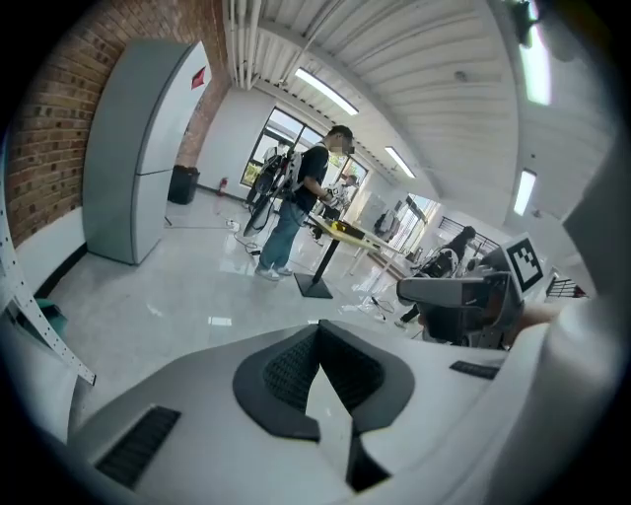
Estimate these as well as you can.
- What's the additional depth of the spot at pixel (301,262) compared with the spot at pixel (293,193)?
- 0.96 meters
- In this picture, how far from the camera is the spot at pixel (297,155)?
- 1.00 meters
- Need the closer of the spot at pixel (200,252) and the spot at pixel (261,235) to the camera.
- the spot at pixel (200,252)
- What's the distance from my viewpoint to the spot at pixel (221,282)?
- 1.06 meters
- What distance separates the spot at pixel (350,278) from the camera?
- 2.33 meters
- What's the spatial distance between the spot at pixel (200,252) and the spot at pixel (261,235)?
- 1.07 meters
